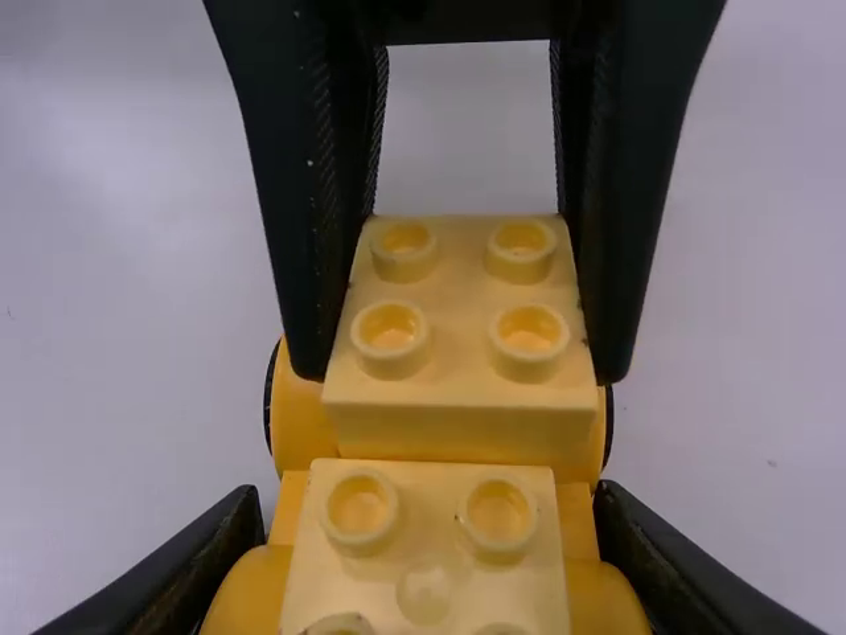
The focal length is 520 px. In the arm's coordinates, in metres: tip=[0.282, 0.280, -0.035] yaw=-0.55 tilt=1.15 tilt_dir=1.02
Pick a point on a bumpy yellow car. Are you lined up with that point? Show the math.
Bumpy yellow car: at (463, 434)
Spot straight below the gripper: (428, 513)
Offset right in the image ~ 0.004 m
Offset up in the image ~ -0.003 m
Image right, in the arm's axes = (cos(yaw), sin(yaw)) = (cos(-0.55), sin(-0.55)) = (0.853, -0.523)
Image up, in the arm's axes = (-sin(yaw), cos(yaw)) = (0.523, 0.853)
Move = offset right * image right + offset up * image up = 0.004 * (0.853, -0.523) + (-0.003) * (0.523, 0.853) = (0.002, -0.005) m
Target = tip + move = (0.282, 0.280) + (0.002, -0.005) = (0.284, 0.275) m
Distance to move = sqrt(0.002**2 + (-0.005)**2) = 0.005 m
Lined up (within 0.02 m)? 0.005 < 0.02, so yes
